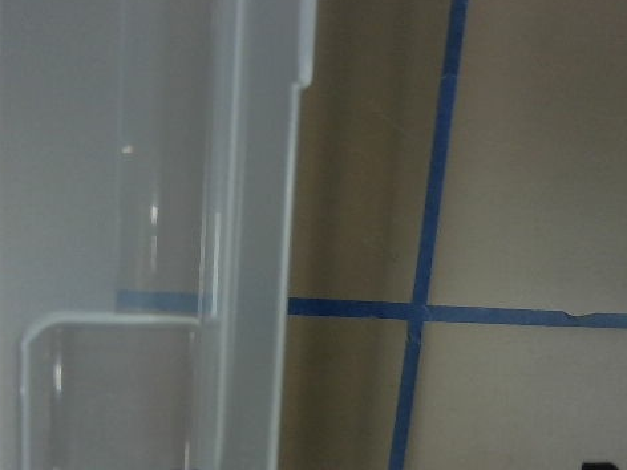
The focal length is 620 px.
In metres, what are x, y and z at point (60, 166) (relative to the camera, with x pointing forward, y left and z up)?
(0.302, 0.121, 0.033)

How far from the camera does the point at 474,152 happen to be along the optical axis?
14.00 inches

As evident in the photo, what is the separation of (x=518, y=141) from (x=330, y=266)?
135 millimetres

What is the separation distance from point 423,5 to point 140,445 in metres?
0.28

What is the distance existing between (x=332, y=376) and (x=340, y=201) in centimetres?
10.1

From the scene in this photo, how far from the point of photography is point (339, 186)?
0.34 metres

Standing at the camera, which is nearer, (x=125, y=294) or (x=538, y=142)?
(x=125, y=294)

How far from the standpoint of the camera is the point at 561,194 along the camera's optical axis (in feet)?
1.23

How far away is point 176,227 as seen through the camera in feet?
1.05

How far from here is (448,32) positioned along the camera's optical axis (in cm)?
34.2

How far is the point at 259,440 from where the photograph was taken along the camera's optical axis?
346mm

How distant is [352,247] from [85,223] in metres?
0.14

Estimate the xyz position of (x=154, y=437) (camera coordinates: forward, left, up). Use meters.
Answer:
(0.331, 0.085, -0.108)

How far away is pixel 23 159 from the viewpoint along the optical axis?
0.978ft

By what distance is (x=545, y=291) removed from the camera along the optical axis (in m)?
0.38

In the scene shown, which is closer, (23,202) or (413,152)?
(23,202)

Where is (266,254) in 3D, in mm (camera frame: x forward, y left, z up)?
(333, 25, -10)

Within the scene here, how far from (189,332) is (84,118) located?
118 millimetres

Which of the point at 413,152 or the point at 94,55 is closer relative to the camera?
the point at 94,55

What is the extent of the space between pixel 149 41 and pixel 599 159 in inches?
10.63

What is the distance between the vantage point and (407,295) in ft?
1.17
